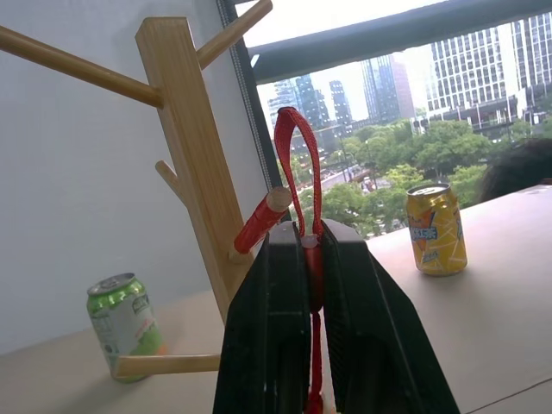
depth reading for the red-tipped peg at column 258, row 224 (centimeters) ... 13.9
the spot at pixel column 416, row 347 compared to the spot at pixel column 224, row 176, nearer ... spot at pixel column 416, row 347
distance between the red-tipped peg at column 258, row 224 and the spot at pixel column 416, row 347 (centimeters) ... 8.7
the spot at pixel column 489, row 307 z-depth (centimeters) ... 33.5
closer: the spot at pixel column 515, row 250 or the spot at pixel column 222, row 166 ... spot at pixel column 222, row 166
